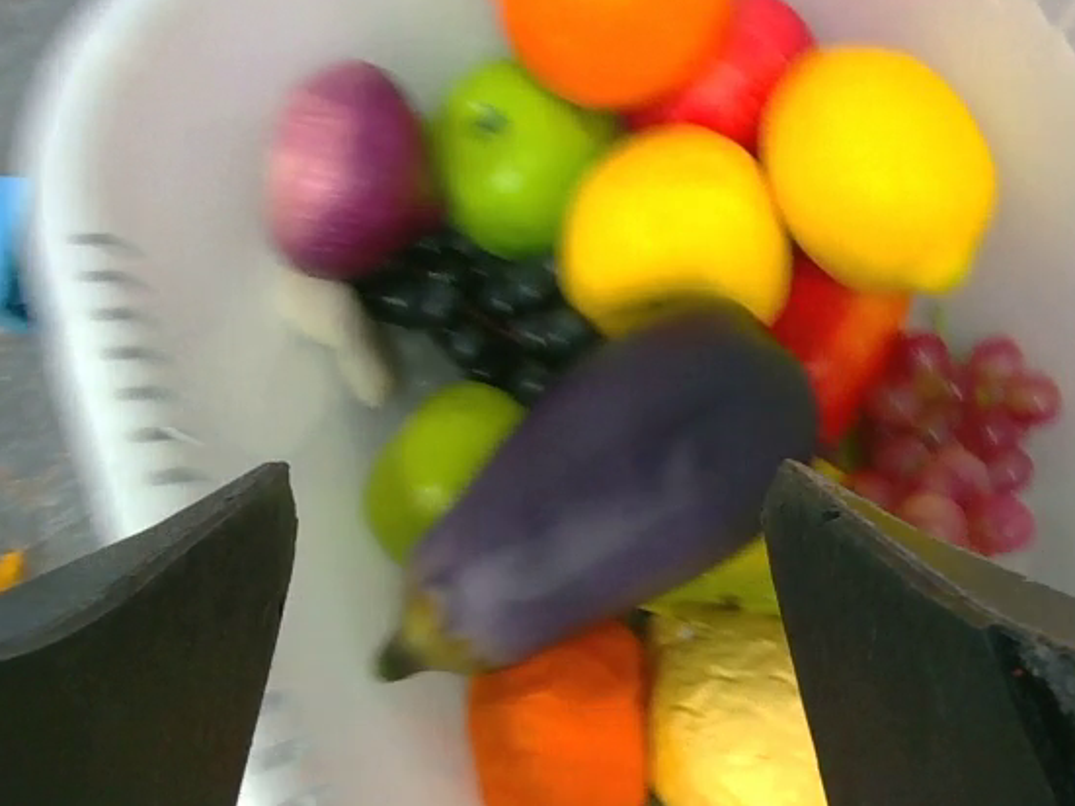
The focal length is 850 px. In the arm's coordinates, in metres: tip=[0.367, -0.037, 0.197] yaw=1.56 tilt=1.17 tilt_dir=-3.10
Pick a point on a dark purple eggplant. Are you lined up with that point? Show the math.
Dark purple eggplant: at (607, 506)
Going straight down, the gripper lands at: (565, 523)
Gap right in the image ≈ 0.011 m
Gap up in the image ≈ 0.004 m
Image right, in the arm's axes = (cos(yaw), sin(yaw)) = (cos(1.56), sin(1.56)) = (0.011, 1.000)
Image up, in the arm's axes = (-sin(yaw), cos(yaw)) = (-1.000, 0.011)
Move = gap right × image right + gap up × image up = 0.011 × (0.011, 1.000) + 0.004 × (-1.000, 0.011) = (-0.004, 0.011) m
Target = tip + move = (0.367, -0.037) + (-0.004, 0.011) = (0.363, -0.026) m
Length of the move = √((-0.004)² + 0.011²) = 0.012 m
Lined up (within 0.02 m)? 0.012 < 0.02, so yes
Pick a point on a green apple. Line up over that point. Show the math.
Green apple: at (430, 459)
Going straight down, the gripper lands at: (565, 523)
Gap right in the image ≈ -0.046 m
Gap up in the image ≈ 0.027 m
Image right, in the arm's axes = (cos(yaw), sin(yaw)) = (cos(1.56), sin(1.56)) = (0.011, 1.000)
Image up, in the arm's axes = (-sin(yaw), cos(yaw)) = (-1.000, 0.011)
Move = gap right × image right + gap up × image up = -0.046 × (0.011, 1.000) + 0.027 × (-1.000, 0.011) = (-0.028, -0.046) m
Target = tip + move = (0.367, -0.037) + (-0.028, -0.046) = (0.339, -0.083) m
Length of the move = √((-0.028)² + (-0.046)²) = 0.054 m
Already lined up (within 0.02 m)? 0.054 ≥ 0.02, so no
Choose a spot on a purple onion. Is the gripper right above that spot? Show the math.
Purple onion: at (350, 174)
Going straight down, the gripper lands at: (565, 523)
Gap right in the image ≈ -0.065 m
Gap up in the image ≈ 0.108 m
Image right, in the arm's axes = (cos(yaw), sin(yaw)) = (cos(1.56), sin(1.56)) = (0.011, 1.000)
Image up, in the arm's axes = (-sin(yaw), cos(yaw)) = (-1.000, 0.011)
Move = gap right × image right + gap up × image up = -0.065 × (0.011, 1.000) + 0.108 × (-1.000, 0.011) = (-0.109, -0.064) m
Target = tip + move = (0.367, -0.037) + (-0.109, -0.064) = (0.258, -0.101) m
Length of the move = √((-0.109)² + (-0.064)²) = 0.126 m
Lined up (within 0.02 m)? 0.126 ≥ 0.02, so no
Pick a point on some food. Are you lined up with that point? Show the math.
Food: at (873, 141)
Going straight down, the gripper lands at: (565, 523)
Gap right in the image ≈ 0.091 m
Gap up in the image ≈ 0.111 m
Image right, in the arm's axes = (cos(yaw), sin(yaw)) = (cos(1.56), sin(1.56)) = (0.011, 1.000)
Image up, in the arm's axes = (-sin(yaw), cos(yaw)) = (-1.000, 0.011)
Move = gap right × image right + gap up × image up = 0.091 × (0.011, 1.000) + 0.111 × (-1.000, 0.011) = (-0.110, 0.092) m
Target = tip + move = (0.367, -0.037) + (-0.110, 0.092) = (0.257, 0.055) m
Length of the move = √((-0.110)² + 0.092²) = 0.143 m
Lined up (within 0.02 m)? 0.143 ≥ 0.02, so no
